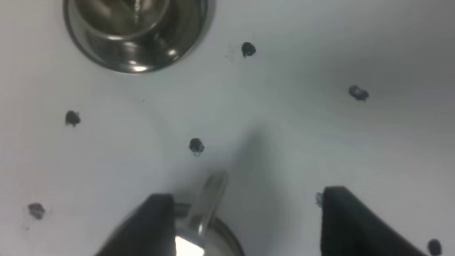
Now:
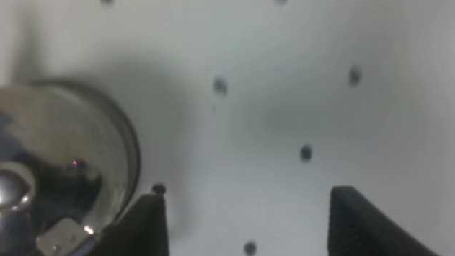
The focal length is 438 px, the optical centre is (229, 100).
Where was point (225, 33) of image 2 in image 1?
[315, 143]
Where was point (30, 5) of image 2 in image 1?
[133, 171]
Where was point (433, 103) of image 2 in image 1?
out of view
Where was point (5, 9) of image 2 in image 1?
[114, 181]
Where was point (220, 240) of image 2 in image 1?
out of view
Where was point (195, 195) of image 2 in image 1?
out of view
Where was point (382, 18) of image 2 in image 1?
out of view
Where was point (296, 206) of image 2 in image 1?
out of view
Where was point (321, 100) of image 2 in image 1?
[437, 184]
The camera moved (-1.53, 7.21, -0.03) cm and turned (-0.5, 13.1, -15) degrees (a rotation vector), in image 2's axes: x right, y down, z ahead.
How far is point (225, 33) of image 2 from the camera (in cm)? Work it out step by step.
In image 1: (315, 143)
Lens distortion: small
Without the rotation = (315, 143) rotated by (0.5, -13.1, 15) degrees = (202, 146)
Parallax in y = 146 - 33 = 113 px
Pixels from centre = 146 - 100 = 46 px
Depth = (focal length · move down - pixels from centre · move ahead) / parallax = (438 · 7.21 - 46 · (-0.03)) / 113 = (3157.98 - (-1.38)) / 113 = 3159.36 / 113 = 28.0 cm
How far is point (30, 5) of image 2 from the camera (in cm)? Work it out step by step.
In image 1: (133, 171)
Lens distortion: small
Without the rotation = (133, 171) rotated by (0.5, -13.1, 15) degrees = (5, 130)
Parallax in y = 130 - 5 = 125 px
Pixels from centre = 130 - 100 = 30 px
Depth = (focal length · move down - pixels from centre · move ahead) / parallax = (438 · 7.21 - 30 · (-0.03)) / 125 = (3157.98 - (-0.9)) / 125 = 3158.88 / 125 = 25.3 cm
